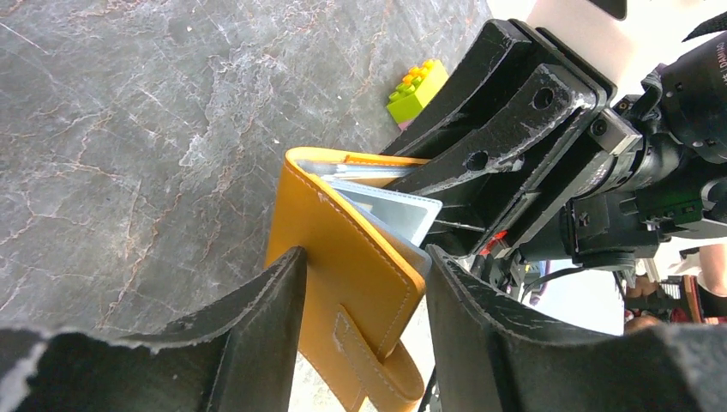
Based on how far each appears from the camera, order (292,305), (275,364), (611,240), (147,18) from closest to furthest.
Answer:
(275,364) < (292,305) < (147,18) < (611,240)

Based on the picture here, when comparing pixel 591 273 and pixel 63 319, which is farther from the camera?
pixel 591 273

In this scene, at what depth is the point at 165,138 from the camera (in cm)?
18.2

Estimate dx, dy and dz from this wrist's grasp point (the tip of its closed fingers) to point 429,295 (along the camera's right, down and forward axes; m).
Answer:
(0.023, 0.013, -0.018)

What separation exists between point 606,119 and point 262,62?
192 millimetres

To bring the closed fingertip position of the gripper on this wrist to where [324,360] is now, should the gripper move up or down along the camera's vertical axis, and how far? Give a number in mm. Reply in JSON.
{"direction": "down", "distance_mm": 45}

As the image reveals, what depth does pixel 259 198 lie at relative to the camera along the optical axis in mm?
216

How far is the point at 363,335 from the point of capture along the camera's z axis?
0.131 m

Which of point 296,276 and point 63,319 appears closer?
point 296,276

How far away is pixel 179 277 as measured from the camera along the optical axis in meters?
0.177

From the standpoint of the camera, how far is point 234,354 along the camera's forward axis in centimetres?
6.7

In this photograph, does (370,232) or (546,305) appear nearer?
(370,232)

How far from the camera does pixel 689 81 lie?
0.166m

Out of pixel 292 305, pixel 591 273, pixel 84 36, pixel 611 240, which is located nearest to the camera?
pixel 292 305

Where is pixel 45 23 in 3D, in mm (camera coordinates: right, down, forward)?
(-136, -77, 154)

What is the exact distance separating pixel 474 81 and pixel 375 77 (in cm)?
17.0

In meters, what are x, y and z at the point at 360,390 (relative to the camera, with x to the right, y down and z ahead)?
(-0.003, 0.069, 0.139)

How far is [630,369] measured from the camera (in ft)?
0.120

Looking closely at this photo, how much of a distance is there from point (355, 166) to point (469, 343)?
3.53 inches

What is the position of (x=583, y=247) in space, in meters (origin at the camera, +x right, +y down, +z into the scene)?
(0.217, 0.041, 0.373)

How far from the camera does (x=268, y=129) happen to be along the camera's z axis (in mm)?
228

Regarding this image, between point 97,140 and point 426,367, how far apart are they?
273mm

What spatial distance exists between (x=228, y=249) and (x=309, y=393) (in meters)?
0.099

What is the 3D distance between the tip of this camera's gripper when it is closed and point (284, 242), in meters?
0.033

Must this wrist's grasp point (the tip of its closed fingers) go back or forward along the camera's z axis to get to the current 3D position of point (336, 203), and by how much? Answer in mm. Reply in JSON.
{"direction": "back", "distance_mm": 23}

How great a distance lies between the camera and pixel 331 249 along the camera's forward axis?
133mm
